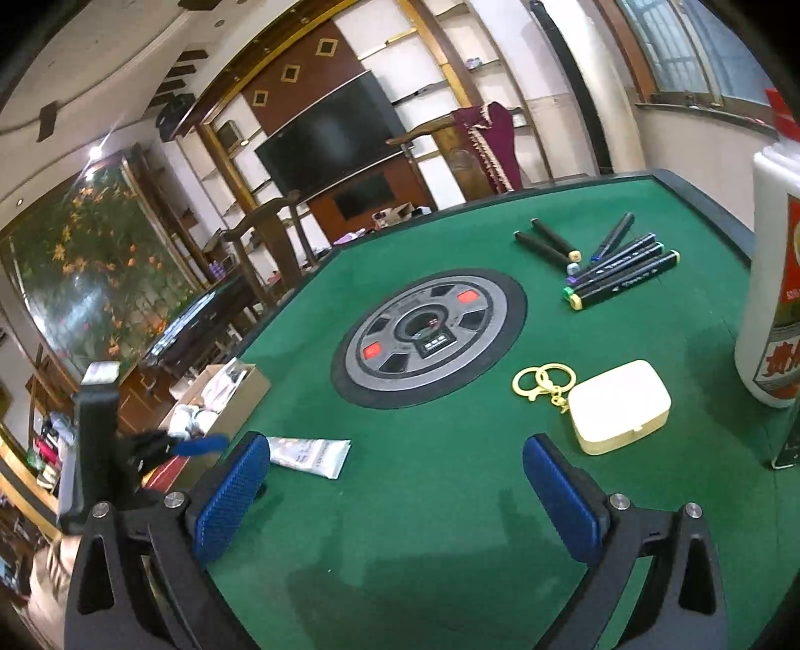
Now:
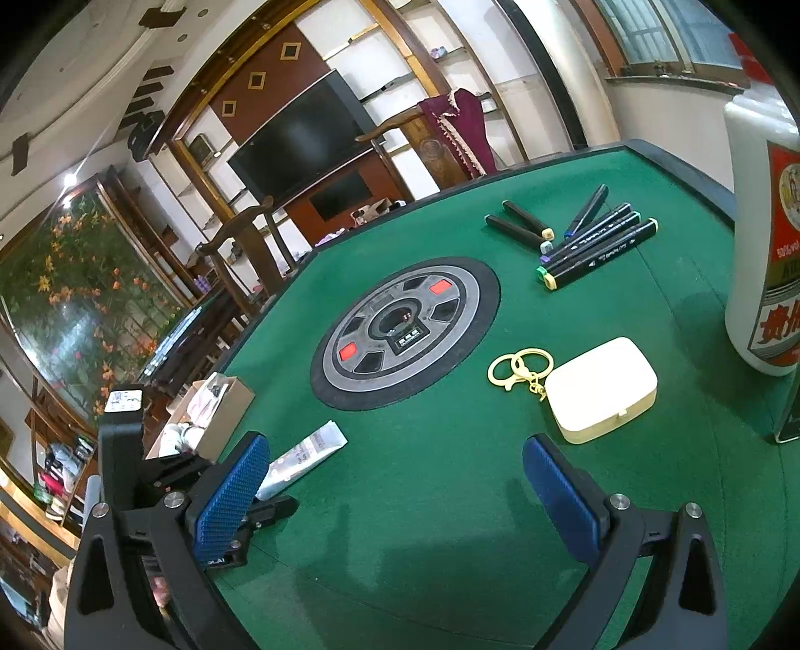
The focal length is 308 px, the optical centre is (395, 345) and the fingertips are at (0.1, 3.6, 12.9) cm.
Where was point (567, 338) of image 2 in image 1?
[590, 356]
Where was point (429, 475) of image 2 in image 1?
[449, 478]
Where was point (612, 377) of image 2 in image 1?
[630, 395]
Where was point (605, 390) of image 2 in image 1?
[623, 406]
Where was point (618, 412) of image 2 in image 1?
[633, 428]
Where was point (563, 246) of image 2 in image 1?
[589, 269]
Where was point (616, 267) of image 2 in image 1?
[638, 294]
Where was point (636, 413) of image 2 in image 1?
[650, 430]
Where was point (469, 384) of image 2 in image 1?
[494, 392]
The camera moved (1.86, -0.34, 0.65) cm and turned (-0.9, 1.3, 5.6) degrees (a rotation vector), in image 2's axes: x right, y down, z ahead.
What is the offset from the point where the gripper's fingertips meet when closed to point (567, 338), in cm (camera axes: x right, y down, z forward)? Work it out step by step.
Match in image 1: (590, 356)
Lens distortion: too large to triangulate
Depth: about 19.7 cm
Right of the camera: about 12.4 cm
Down from the camera: about -0.5 cm
Offset = (right, down, depth) - fingertips = (12.4, -0.5, 19.7) - (0.1, 3.6, 12.9) = (12.3, -4.1, 6.8) cm
Between the fingers? no
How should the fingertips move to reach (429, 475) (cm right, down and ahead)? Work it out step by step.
Match in image 1: (449, 478)
Lens distortion: too large to triangulate
Depth: about 18.1 cm
Right of the camera: about 2.2 cm
Down from the camera: about 8.2 cm
Offset = (right, down, depth) - fingertips = (2.2, 8.2, 18.1) - (0.1, 3.6, 12.9) = (2.1, 4.6, 5.2) cm
Between the fingers? no
